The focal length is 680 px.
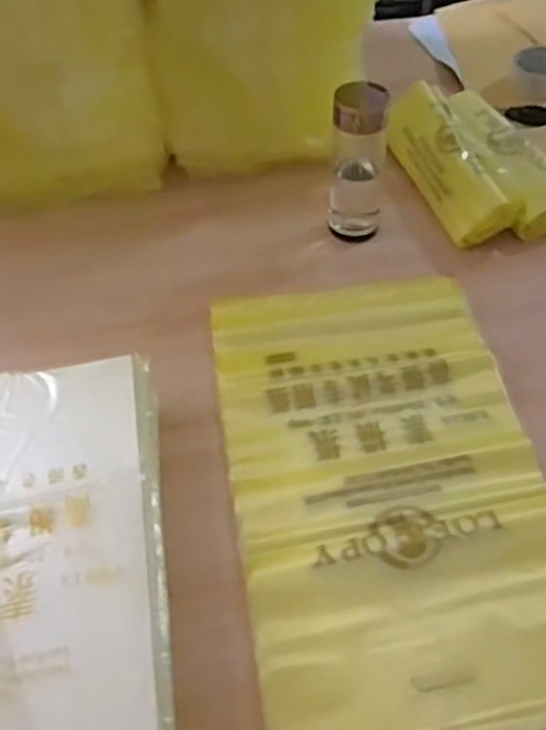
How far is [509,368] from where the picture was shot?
76.5 cm

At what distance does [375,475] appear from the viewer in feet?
2.138

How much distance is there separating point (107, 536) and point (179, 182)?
1.857 ft

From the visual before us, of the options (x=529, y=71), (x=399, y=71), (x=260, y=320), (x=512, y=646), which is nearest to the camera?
(x=512, y=646)

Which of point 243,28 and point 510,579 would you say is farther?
point 243,28

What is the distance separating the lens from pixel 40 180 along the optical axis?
91.4cm

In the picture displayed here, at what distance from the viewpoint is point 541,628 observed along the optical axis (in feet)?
1.797

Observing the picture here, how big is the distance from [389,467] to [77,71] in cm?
60.7

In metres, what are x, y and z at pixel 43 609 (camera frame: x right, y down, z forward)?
(-0.167, 0.178, 0.516)

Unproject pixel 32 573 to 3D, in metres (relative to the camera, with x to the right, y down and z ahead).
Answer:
(-0.182, 0.157, 0.534)

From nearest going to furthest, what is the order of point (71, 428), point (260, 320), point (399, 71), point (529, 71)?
1. point (71, 428)
2. point (260, 320)
3. point (529, 71)
4. point (399, 71)

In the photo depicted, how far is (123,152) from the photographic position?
0.913 m

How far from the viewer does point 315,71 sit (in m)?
0.878

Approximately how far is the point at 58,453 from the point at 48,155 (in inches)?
18.56

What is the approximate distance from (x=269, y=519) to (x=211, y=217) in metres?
0.474

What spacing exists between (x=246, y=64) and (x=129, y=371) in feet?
1.517

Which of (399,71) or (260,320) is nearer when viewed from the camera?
(260,320)

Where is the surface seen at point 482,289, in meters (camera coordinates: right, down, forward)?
(0.261, -0.094, 0.836)

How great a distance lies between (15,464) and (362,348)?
369 mm

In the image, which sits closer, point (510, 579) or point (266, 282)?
point (510, 579)

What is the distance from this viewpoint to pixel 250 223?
92.6 centimetres

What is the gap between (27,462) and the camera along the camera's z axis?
23.54 inches

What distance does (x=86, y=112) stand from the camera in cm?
87.4
